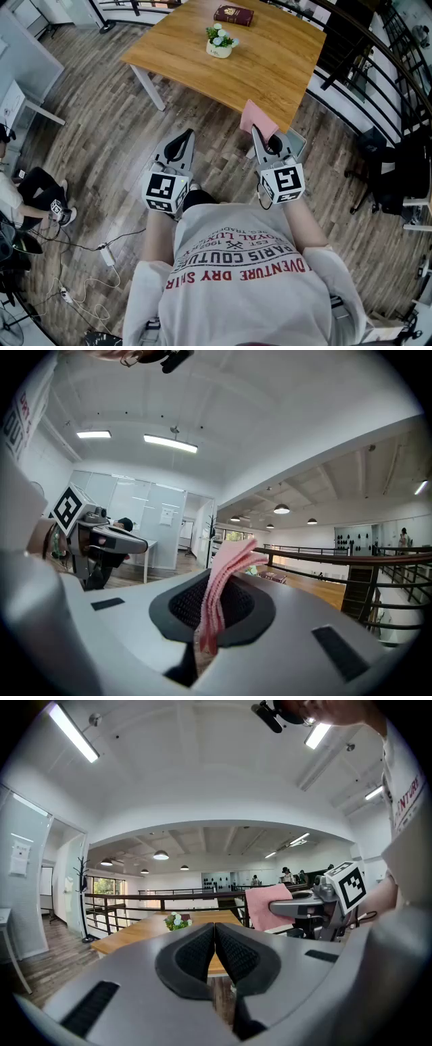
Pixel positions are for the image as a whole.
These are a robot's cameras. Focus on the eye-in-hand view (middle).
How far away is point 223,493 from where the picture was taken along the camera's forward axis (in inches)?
120.14

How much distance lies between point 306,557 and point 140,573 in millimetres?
2914

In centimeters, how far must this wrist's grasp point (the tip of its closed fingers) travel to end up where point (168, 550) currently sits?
288.2

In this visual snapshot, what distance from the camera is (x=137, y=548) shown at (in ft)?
0.560

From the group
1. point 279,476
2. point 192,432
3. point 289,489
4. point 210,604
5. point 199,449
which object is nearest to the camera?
point 210,604

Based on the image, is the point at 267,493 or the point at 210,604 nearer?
the point at 210,604

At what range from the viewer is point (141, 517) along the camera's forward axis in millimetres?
2322

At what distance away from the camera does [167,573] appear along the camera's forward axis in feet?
7.202

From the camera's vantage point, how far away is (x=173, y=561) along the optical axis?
261.6 centimetres

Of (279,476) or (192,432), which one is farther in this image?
(192,432)

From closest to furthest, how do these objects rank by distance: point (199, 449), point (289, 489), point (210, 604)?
point (210, 604) → point (199, 449) → point (289, 489)

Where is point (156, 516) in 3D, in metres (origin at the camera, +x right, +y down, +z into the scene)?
(-1.592, -0.120, 2.490)

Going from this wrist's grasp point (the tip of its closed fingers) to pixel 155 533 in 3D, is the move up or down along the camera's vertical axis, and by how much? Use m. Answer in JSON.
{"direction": "down", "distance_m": 0.290}

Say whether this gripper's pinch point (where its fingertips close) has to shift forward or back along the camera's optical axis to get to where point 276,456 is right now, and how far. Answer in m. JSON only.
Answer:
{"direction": "forward", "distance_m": 1.237}

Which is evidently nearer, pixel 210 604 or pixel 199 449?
pixel 210 604

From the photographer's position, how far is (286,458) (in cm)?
117.7

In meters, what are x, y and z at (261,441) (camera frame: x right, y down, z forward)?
(0.910, -1.598, 1.698)

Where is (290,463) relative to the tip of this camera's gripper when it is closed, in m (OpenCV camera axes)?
(1.003, -0.828, 0.999)

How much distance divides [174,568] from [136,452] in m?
3.579

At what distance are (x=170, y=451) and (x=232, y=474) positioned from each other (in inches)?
76.84

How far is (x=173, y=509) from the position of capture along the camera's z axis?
2.676 m

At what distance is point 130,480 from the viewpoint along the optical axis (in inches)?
87.50

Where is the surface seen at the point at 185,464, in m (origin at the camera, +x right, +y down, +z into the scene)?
(-0.966, -1.702, 2.825)

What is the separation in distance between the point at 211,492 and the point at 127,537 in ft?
10.151

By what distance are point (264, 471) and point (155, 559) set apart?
10.490ft

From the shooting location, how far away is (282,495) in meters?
4.162

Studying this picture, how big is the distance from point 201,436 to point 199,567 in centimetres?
381.3
